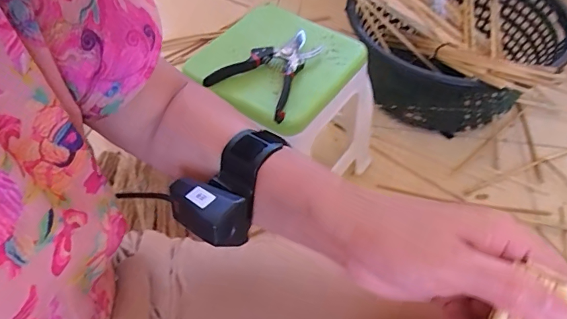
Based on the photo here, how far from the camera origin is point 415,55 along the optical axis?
3.666 feet

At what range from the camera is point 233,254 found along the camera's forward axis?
0.427 m

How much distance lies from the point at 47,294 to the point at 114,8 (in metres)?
0.180

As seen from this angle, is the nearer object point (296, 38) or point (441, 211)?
point (441, 211)

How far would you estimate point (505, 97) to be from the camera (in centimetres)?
101.2

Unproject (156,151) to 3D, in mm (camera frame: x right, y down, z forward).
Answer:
(-104, -7, 351)

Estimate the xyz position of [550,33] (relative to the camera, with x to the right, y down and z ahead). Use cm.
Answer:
(64.4, -30.3, 102.4)

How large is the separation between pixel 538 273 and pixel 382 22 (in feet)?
3.287

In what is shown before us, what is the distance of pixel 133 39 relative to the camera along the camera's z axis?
28.3 cm

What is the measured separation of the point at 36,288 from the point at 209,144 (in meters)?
0.147

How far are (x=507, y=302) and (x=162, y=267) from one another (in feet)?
1.073

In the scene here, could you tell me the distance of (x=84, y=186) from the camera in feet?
0.962

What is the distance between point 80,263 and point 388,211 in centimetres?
19.9

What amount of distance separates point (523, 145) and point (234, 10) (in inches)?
38.75

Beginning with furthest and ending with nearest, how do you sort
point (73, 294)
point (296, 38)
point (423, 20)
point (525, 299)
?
point (423, 20)
point (296, 38)
point (73, 294)
point (525, 299)

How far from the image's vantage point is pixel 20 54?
21.9 centimetres

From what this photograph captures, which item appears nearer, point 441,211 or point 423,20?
point 441,211

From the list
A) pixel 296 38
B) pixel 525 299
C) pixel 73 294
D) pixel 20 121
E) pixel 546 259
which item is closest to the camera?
pixel 525 299

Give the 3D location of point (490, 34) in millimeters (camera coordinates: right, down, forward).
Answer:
(578, -349, 1190)

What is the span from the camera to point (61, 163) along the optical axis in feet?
0.888

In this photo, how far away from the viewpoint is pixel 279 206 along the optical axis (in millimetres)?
285

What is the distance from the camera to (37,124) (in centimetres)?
24.6

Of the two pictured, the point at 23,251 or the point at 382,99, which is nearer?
the point at 23,251
